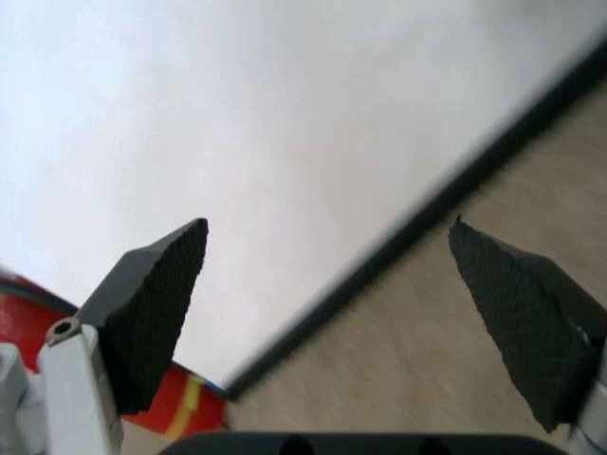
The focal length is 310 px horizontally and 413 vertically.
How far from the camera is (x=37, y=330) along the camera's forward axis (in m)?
0.481

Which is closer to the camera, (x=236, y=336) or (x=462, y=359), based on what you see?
(x=462, y=359)

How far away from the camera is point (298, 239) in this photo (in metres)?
0.453

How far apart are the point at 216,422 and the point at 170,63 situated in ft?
1.747

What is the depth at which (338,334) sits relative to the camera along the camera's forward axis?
20.42 inches

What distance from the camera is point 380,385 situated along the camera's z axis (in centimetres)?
42.7

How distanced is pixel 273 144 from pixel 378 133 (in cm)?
13.1

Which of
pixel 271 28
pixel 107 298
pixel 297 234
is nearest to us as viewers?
pixel 107 298

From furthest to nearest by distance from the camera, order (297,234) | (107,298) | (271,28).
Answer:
(297,234) → (271,28) → (107,298)

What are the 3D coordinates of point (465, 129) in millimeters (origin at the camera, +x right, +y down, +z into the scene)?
(207, -97, 393)

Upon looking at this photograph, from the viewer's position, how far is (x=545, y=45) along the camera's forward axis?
0.351 meters

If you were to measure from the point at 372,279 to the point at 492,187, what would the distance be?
0.645 ft

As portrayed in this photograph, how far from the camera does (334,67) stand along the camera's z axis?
0.344 m

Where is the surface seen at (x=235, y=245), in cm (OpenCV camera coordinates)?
(-9.7, 1.6, 44.7)

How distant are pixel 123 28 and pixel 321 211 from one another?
27.6 centimetres

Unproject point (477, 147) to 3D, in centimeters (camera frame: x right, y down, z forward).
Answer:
(23.0, -8.2, 40.5)

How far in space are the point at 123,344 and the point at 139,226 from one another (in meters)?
0.389

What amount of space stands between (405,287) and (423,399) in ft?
0.404

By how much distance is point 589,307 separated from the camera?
0.076 meters

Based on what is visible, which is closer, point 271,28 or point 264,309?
point 271,28

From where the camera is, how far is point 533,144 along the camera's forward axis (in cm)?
40.3

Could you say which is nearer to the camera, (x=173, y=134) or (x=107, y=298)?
(x=107, y=298)

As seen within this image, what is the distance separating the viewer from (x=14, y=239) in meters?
0.414
